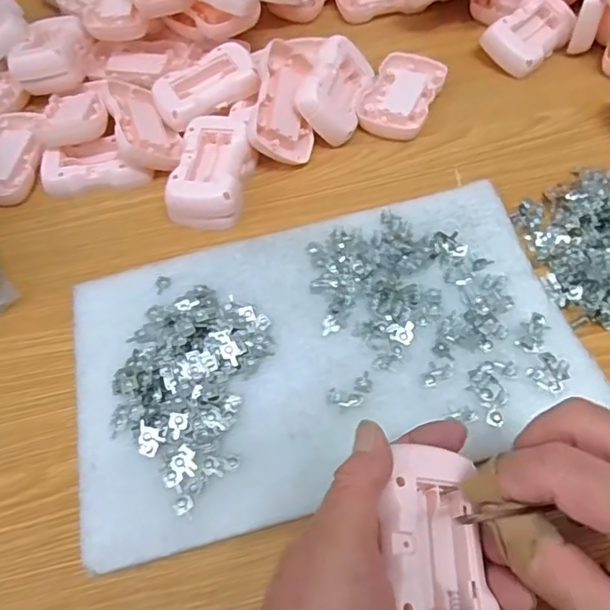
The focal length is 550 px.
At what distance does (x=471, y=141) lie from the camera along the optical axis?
0.44 meters

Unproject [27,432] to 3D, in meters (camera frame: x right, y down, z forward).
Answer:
(-0.171, 0.079, 0.337)

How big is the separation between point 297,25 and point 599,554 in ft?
1.67

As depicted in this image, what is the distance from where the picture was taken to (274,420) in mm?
321

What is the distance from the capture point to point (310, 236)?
0.39 m

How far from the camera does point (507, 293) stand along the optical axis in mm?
353

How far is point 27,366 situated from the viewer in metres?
0.36

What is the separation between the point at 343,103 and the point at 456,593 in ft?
1.13

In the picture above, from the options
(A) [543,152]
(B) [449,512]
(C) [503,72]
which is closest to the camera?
(B) [449,512]

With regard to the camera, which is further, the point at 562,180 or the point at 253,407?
the point at 562,180

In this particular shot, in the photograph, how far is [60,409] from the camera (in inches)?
13.60

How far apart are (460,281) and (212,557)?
22.4 centimetres

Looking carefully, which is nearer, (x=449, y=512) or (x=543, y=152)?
(x=449, y=512)

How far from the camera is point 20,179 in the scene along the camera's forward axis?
43.1 centimetres

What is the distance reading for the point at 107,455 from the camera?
31.4 centimetres

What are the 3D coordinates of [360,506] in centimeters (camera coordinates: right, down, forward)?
(2.2, 7.8, 21.2)

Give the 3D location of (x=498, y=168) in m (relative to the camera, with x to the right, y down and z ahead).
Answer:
(0.151, -0.106, 0.425)

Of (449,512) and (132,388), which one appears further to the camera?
(132,388)

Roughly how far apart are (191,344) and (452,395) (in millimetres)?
162

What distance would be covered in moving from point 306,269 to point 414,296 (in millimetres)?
75

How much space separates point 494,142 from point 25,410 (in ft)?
1.29

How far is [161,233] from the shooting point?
0.41m

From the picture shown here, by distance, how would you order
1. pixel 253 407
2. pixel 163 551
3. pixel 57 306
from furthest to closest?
pixel 57 306, pixel 253 407, pixel 163 551
